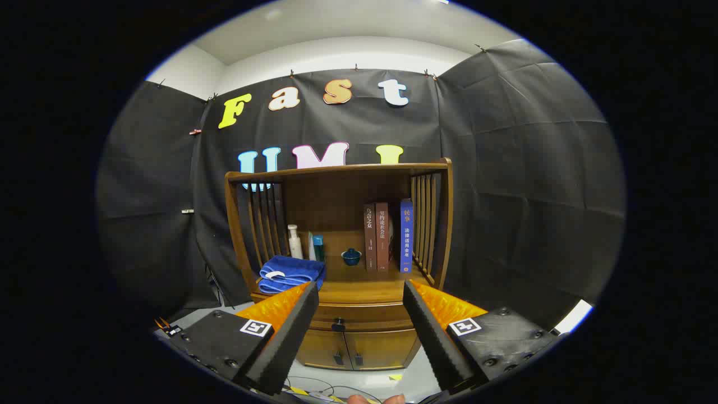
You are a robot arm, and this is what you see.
Please report how much more distance separates the camera from pixel [395, 161] than from the closed drawer at [359, 318].
Answer: 63.1 cm, approximately.
Is it the case that pixel [303, 169] is closer to the camera than pixel [259, 210]? True or false?
Answer: True.
What's the depth to pixel [452, 187]?
Answer: Pixel [452, 187] sits about 37.8 cm away.
How much distance separates the camera from pixel [336, 301]?
Answer: It's roughly 42.9 cm from the lens.
Let me know the depth of pixel [374, 274].
Answer: Around 57.3 cm.
70 cm — is pixel [400, 340] closer than that to the camera? True or false?
Answer: True.
dist the closed drawer at [359, 318] to pixel [336, 301]?
Answer: About 8.5 cm.
